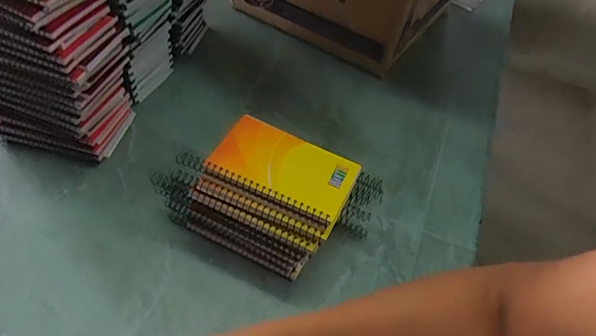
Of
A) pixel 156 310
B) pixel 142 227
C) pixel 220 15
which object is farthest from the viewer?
pixel 220 15

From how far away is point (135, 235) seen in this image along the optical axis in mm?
488

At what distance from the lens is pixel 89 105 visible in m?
0.504

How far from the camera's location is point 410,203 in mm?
554

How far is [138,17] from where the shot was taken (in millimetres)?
548

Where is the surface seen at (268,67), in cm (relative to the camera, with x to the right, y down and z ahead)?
(-4.3, -14.8, 68.5)

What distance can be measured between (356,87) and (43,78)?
0.400 m

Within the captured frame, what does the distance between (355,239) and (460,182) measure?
164 mm

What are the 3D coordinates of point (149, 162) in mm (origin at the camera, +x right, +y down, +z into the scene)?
(-177, -6, 556)

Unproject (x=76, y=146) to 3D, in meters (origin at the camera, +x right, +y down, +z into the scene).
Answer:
(-0.253, -0.024, 0.533)

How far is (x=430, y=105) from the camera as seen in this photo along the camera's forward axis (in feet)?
2.215

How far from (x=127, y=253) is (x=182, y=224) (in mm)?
61

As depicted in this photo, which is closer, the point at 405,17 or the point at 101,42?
the point at 101,42

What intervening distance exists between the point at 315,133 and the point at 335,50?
0.165 m

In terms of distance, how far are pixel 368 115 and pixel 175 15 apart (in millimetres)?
299

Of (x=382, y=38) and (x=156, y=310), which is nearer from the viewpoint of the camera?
(x=156, y=310)

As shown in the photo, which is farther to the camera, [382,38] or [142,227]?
[382,38]

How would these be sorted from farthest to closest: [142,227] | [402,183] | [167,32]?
[167,32], [402,183], [142,227]

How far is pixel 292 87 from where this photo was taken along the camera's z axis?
2.187 ft

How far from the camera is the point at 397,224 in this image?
20.77 inches

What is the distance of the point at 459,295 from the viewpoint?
333 mm

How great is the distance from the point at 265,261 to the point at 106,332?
158 millimetres

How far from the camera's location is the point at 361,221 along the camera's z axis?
51.2 centimetres
